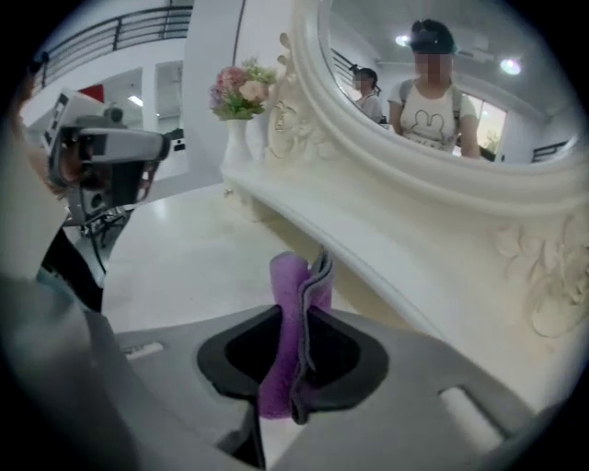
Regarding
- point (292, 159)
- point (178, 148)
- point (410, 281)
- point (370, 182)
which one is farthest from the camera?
point (178, 148)

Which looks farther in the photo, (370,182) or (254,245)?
(254,245)

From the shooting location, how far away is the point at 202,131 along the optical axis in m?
0.538

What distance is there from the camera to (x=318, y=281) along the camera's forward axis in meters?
0.107

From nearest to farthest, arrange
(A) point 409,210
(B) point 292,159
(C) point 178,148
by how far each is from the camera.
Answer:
(A) point 409,210
(B) point 292,159
(C) point 178,148

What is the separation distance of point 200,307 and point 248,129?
479mm

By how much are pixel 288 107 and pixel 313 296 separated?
332 mm

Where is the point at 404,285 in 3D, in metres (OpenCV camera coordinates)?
(0.080, 0.036, 0.084)

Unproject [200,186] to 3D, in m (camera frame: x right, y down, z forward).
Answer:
(-0.557, -0.291, 0.692)

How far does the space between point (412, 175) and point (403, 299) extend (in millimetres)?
132

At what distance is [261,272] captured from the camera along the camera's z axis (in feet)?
0.628

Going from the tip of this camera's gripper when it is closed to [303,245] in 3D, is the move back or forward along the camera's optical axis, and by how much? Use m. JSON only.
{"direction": "forward", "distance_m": 0.139}

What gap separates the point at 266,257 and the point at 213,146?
775 mm

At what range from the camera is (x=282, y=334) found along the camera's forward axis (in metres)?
0.090

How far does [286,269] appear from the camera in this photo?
0.112 meters

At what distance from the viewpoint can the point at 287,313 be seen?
3.75 inches

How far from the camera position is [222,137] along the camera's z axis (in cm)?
61.8

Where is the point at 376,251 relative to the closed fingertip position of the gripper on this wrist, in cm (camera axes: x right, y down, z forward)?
(7.8, -4.0, 0.5)

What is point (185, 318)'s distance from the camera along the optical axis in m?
0.124

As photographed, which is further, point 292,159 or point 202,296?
point 292,159

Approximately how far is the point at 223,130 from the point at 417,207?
893 millimetres

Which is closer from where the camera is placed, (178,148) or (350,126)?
(350,126)

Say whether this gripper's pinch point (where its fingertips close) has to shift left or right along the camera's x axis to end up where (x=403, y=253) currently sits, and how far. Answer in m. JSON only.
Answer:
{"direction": "right", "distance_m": 0.114}

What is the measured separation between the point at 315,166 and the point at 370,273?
218 mm

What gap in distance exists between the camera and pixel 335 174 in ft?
0.706

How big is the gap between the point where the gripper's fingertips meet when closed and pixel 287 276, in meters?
0.021

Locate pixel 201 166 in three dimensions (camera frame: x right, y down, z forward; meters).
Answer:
(-0.525, -0.384, 0.638)
